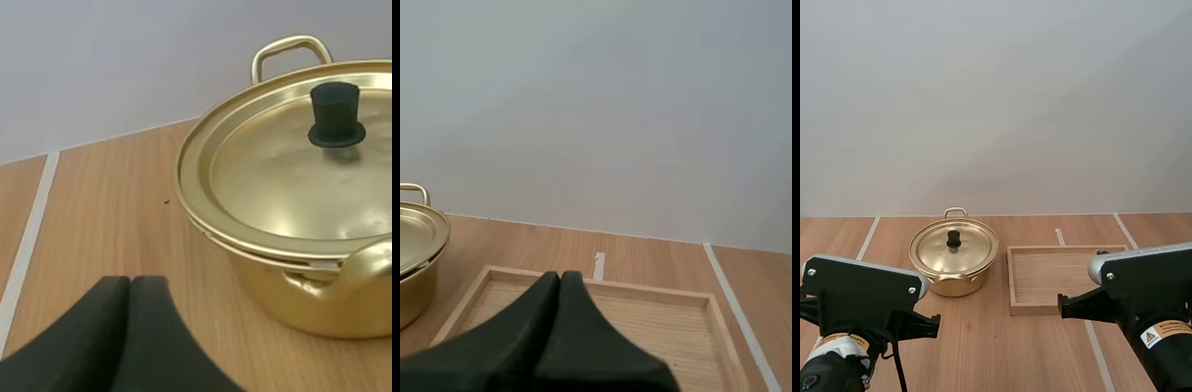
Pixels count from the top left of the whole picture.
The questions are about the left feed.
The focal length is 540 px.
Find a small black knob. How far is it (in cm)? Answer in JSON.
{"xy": [334, 115], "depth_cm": 24.8}
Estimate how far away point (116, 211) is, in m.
0.39
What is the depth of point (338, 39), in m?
0.45
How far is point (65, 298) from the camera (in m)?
0.32
